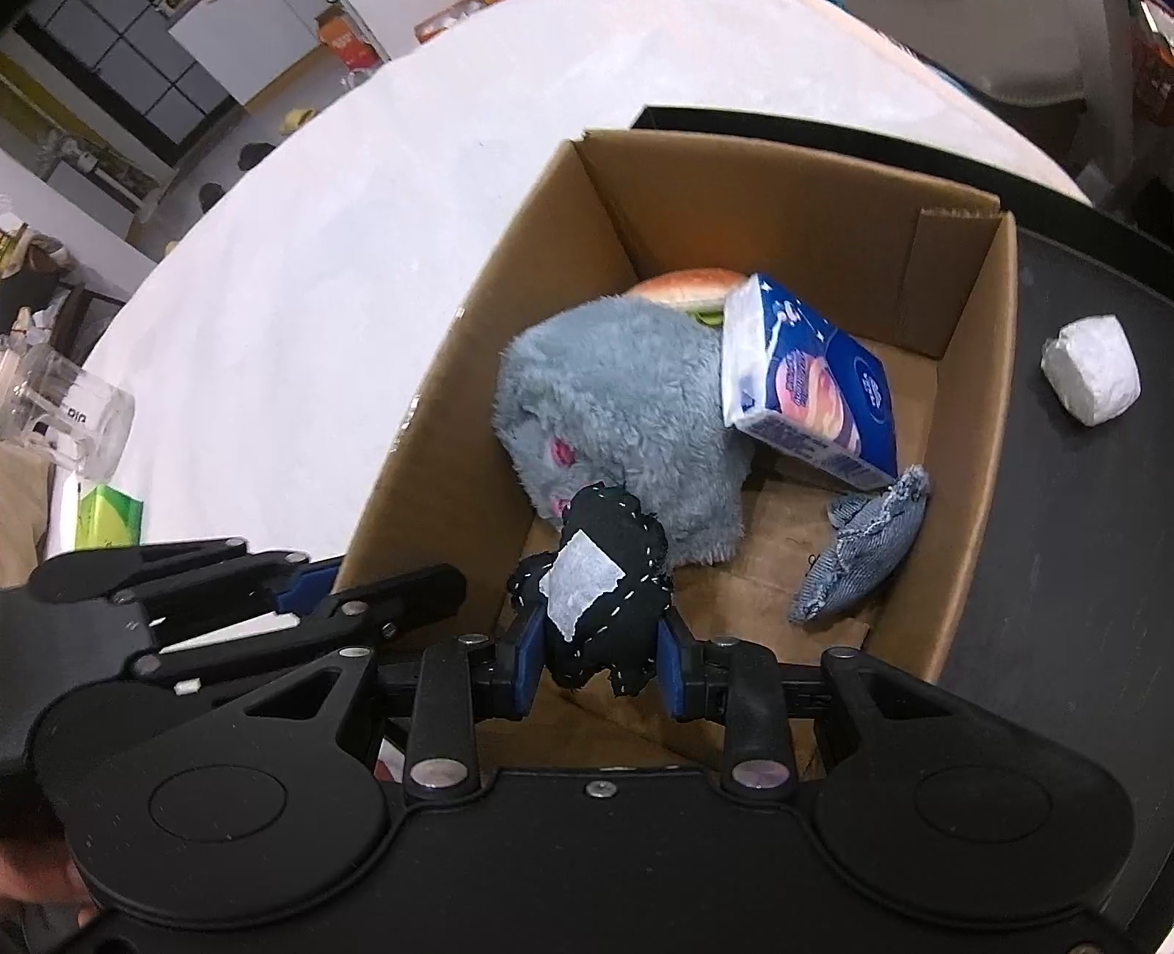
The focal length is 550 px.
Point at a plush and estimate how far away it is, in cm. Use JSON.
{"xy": [609, 395], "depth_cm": 14.7}
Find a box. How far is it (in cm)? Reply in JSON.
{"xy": [805, 389], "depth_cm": 15.1}
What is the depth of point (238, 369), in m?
0.364
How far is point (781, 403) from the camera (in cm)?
14.6
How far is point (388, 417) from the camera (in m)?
0.286
